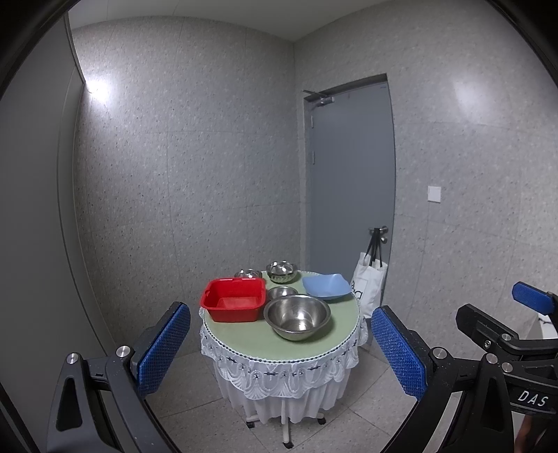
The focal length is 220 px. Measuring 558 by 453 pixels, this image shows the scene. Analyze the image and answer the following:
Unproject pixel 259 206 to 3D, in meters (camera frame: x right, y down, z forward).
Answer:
(-0.173, -0.277, 1.869)

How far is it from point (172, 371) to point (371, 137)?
2.24 m

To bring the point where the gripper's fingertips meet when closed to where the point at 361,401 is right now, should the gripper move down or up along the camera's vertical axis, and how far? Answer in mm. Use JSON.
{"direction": "down", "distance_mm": 1067}

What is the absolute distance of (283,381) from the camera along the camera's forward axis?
1.895 feet

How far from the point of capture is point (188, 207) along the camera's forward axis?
4.817 feet

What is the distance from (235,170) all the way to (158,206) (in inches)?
25.56

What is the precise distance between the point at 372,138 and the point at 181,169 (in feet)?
4.42

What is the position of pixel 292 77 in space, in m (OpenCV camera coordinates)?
(0.111, -1.476, 1.588)

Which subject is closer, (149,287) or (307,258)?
(149,287)

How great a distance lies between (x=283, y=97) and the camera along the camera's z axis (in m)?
1.61

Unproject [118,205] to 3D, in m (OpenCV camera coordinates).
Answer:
(-1.056, -0.216, 1.122)

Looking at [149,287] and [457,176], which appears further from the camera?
[149,287]

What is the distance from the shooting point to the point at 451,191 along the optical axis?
3.039 feet

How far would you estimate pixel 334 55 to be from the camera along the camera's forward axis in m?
1.26

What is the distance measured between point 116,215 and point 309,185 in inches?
62.87

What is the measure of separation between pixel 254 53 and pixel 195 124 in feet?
2.64

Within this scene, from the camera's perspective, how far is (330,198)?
175.4 cm

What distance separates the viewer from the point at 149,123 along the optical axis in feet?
3.50

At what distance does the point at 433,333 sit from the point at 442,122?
4.379ft

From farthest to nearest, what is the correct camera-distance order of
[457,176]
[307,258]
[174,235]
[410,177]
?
[307,258] > [174,235] > [410,177] > [457,176]

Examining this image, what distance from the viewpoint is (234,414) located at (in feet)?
3.25

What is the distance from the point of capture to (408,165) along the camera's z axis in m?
1.12

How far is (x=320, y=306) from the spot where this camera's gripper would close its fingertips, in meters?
0.64

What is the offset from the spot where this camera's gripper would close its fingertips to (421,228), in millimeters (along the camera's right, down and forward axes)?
(873, -98, 1002)

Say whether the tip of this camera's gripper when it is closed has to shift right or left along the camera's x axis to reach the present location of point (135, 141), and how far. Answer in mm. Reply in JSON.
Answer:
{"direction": "left", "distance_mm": 922}

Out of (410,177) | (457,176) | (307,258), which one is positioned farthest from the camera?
(307,258)
